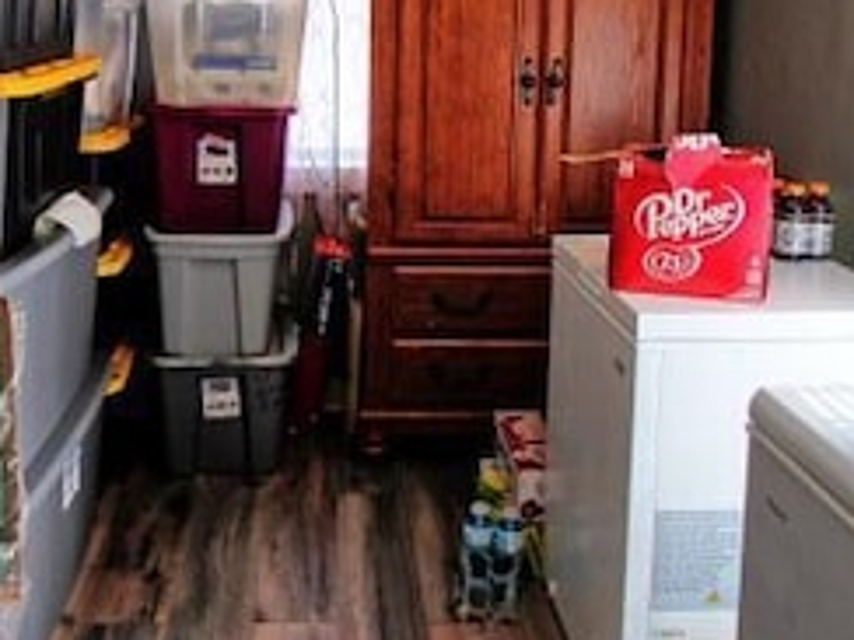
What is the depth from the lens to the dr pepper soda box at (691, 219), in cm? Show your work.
Opposite edges: (610, 218), (774, 218)
Real span across the line of sight ~ 29.2 cm
Apparent span = 774 - 610 = 164 px
Focal length ~ 1080 px
Depth = focal length * real span / apparent span = 1080 * 29.2 / 164 = 192.3 cm
